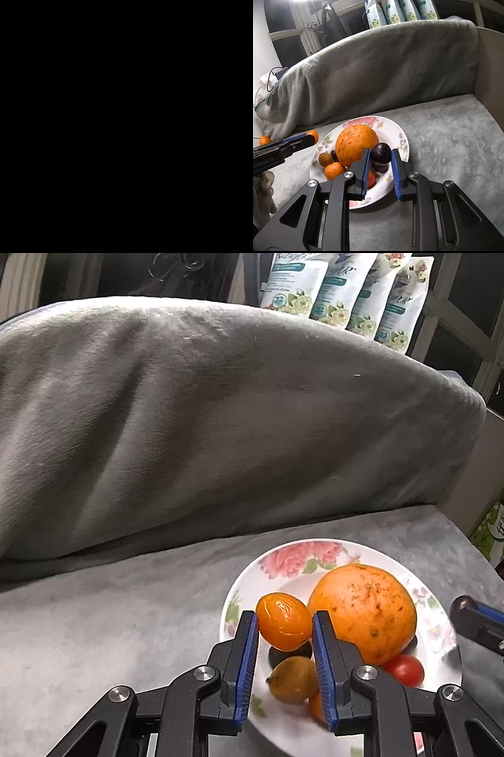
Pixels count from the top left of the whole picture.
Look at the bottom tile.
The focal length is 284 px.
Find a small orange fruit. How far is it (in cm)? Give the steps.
Position in the image: (284, 627)
Endpoints: (283, 593), (283, 652)
Span in the image = 652 - 593 = 59 px
Real span ~ 2.7 cm
Distance = focal length * real span / span in the image = 284 * 2.7 / 59 = 13.0 cm
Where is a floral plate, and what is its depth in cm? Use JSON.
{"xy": [240, 590], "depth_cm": 18.4}
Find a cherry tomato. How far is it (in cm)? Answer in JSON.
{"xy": [404, 669], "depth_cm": 16.3}
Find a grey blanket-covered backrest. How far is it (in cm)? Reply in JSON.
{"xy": [153, 424], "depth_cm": 14.8}
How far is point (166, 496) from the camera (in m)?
0.190
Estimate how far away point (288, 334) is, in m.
0.154
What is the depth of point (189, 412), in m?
0.156
